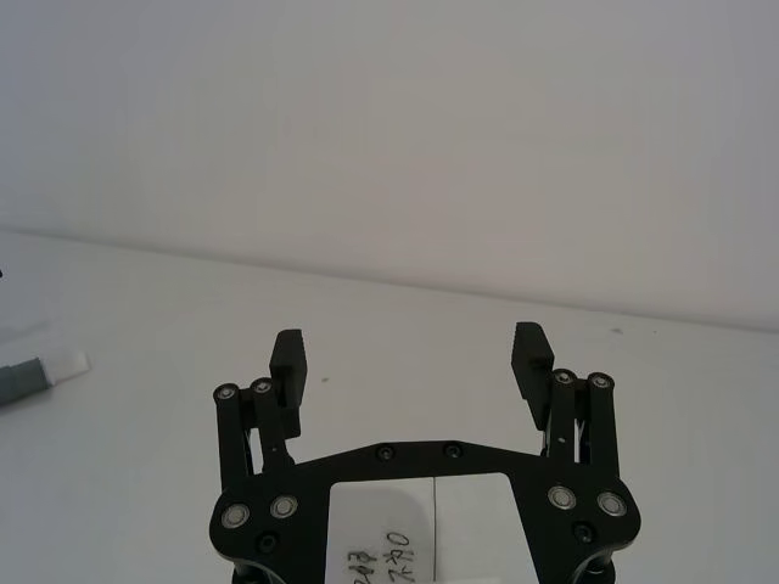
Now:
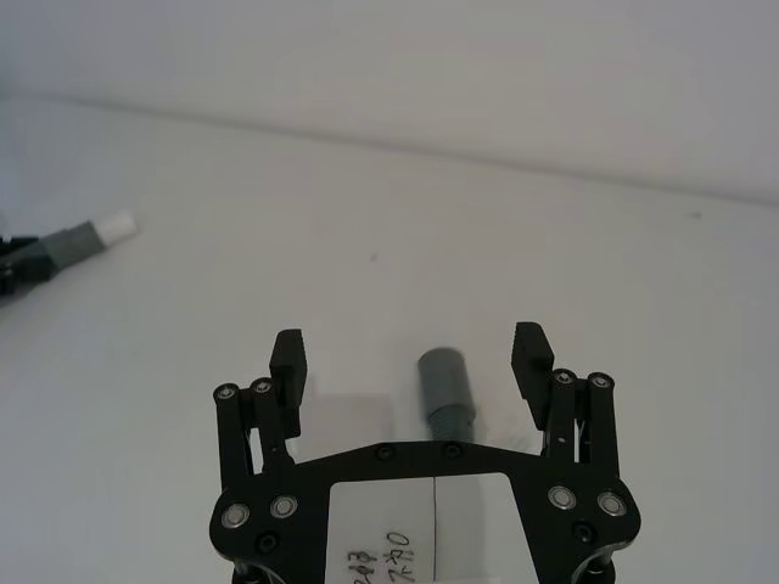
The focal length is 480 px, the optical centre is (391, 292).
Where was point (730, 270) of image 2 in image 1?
[668, 357]
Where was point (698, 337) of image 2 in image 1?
[647, 421]
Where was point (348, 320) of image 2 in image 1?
[312, 412]
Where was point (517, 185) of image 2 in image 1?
[471, 281]
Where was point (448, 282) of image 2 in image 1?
[410, 373]
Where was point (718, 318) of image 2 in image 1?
[663, 402]
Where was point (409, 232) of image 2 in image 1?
[371, 325]
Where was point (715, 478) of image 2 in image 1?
[679, 561]
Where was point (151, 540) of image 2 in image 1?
out of view
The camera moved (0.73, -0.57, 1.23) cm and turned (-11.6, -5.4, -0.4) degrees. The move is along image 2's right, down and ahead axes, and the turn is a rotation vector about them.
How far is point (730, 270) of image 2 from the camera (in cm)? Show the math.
Match in image 1: (668, 357)
Lens distortion: small
Without the rotation = (668, 357) rotated by (11.6, 5.4, 0.4) degrees = (729, 262)
Shift in y = 262 - 270 = -8 px, too small to triangulate
Depth ≈ 37.8 cm
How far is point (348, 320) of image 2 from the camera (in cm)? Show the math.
Match in image 1: (312, 412)
Lens distortion: small
Without the rotation = (312, 412) rotated by (11.6, 5.4, 0.4) degrees = (359, 311)
Shift in x = 359 - 348 = 11 px
Pixels from centre = 359 - 391 = -32 px
Depth = (focal length · move right - pixels from centre · move ahead) / shift = (480 · 0.73 - (-32) · 1.23) / 11 = (350.4 - (-39.36)) / 11 = 389.76 / 11 = 35.4 cm
